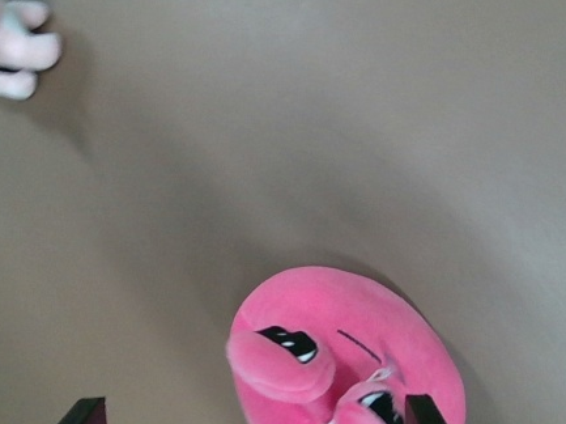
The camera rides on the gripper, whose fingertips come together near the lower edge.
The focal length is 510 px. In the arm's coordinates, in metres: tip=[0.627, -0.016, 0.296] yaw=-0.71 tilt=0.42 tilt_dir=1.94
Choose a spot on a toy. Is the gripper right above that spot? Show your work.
Toy: pixel (352, 388)
Where the gripper would land: (374, 329)
Error right in the image ≈ -0.003 m
Error up in the image ≈ -0.026 m
Image right, in the arm's axes = (cos(yaw), sin(yaw)) = (cos(-0.71), sin(-0.71)) = (0.758, -0.652)
Image up, in the arm's axes = (-sin(yaw), cos(yaw)) = (0.652, 0.758)
Move = error right × image right + error up × image up = -0.003 × (0.758, -0.652) + (-0.026) × (0.652, 0.758) = (-0.019, -0.018) m
New position = tip + move = (0.627, -0.016) + (-0.019, -0.018) = (0.608, -0.034) m
Length of the move = √((-0.019)² + (-0.018)²) = 0.026 m
Lined up (within 0.02 m)? 0.026 ≥ 0.02, so no
